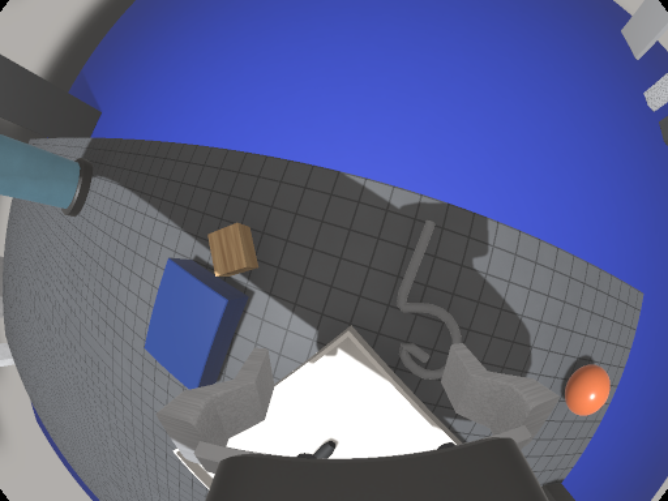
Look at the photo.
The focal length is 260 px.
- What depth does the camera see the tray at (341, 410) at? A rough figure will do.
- The camera is 16 centimeters from the tray at (341, 410).
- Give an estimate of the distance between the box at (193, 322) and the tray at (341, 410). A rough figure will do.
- Approximately 12 centimeters.
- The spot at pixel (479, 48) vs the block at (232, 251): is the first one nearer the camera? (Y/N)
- N
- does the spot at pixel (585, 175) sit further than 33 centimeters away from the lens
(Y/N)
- Y
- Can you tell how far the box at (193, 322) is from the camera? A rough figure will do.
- 15 centimeters or so.
